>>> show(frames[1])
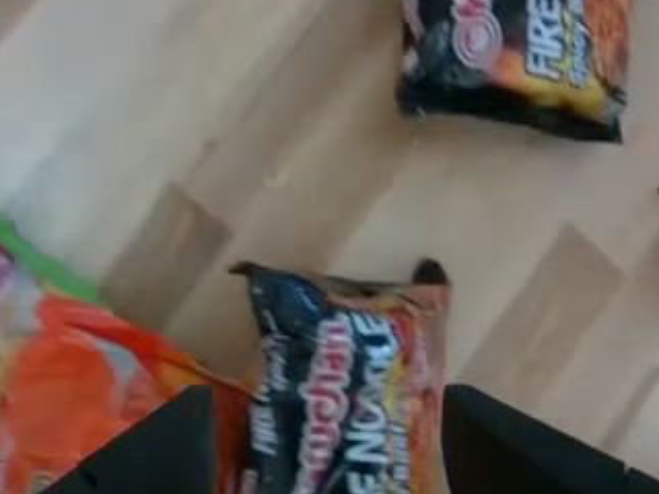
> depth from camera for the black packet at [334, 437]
Around 23.8 cm.
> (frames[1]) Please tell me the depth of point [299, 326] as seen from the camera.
Close to 23.7 cm.
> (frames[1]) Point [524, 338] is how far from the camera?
It's roughly 35.3 cm from the lens.
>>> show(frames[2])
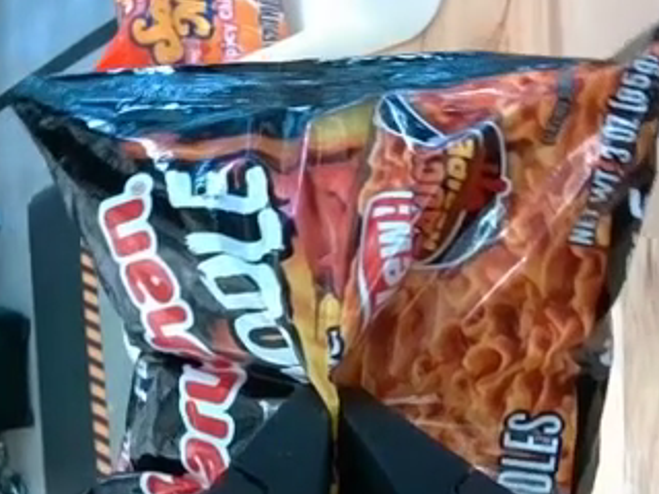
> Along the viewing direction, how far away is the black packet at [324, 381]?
Roughly 10.0 cm.
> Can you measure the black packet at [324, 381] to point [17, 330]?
Looks like 235.3 cm.
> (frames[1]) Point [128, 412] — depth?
Around 23.8 cm.
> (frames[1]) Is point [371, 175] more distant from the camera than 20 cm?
Yes
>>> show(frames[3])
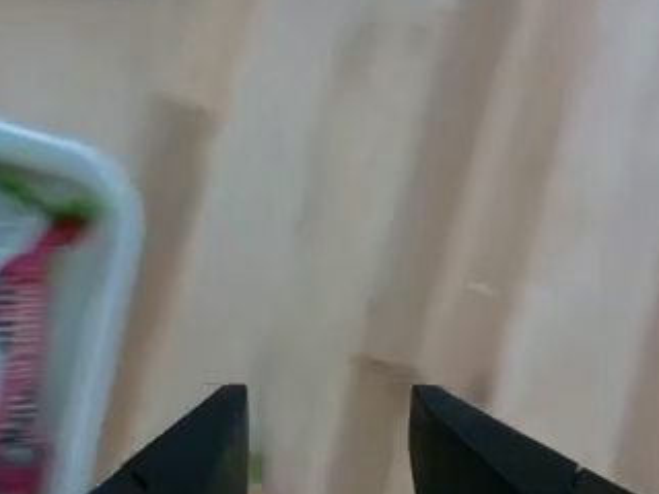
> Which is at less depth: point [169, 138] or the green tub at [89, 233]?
The green tub at [89, 233] is nearer the lens.
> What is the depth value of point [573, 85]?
I'd say 37.1 cm.
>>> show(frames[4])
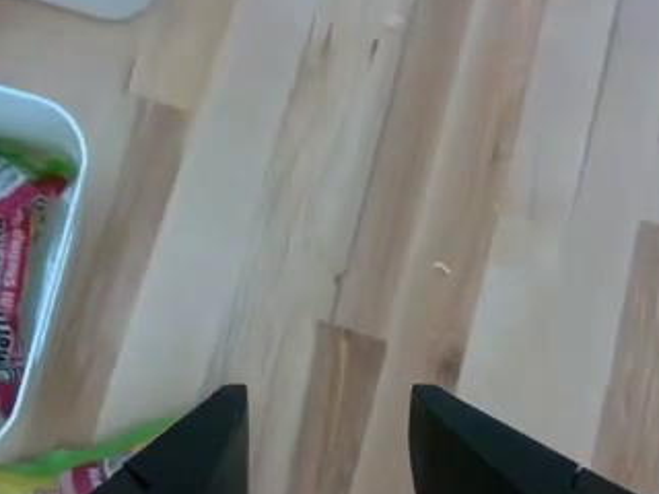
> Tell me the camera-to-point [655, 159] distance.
The camera is 42.6 cm from point [655, 159].
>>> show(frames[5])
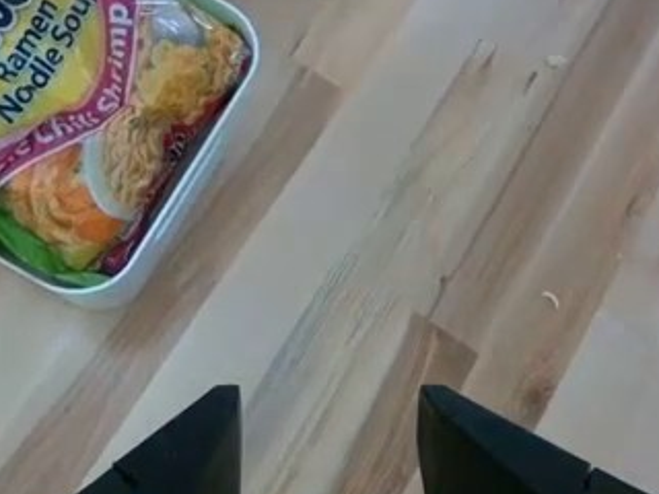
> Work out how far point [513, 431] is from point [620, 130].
Roughly 36.1 cm in a straight line.
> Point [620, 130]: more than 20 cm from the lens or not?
Yes
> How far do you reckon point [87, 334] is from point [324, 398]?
11.9 cm or so.
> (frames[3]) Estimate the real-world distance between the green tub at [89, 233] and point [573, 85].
About 26.7 cm apart.
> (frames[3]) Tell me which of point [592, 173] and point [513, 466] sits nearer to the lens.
The nearer one is point [513, 466].
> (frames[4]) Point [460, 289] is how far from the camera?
The camera is 37.5 cm from point [460, 289].
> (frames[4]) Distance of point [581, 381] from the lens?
Its depth is about 38.4 cm.
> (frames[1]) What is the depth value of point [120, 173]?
I'd say 29.2 cm.
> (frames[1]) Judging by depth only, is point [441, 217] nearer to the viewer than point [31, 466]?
No
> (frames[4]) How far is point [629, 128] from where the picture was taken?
Maybe 42.5 cm.
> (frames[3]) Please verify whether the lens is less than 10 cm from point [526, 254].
No
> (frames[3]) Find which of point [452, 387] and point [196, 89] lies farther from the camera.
Point [452, 387], it's more distant.
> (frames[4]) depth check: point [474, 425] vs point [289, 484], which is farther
Probably point [289, 484].
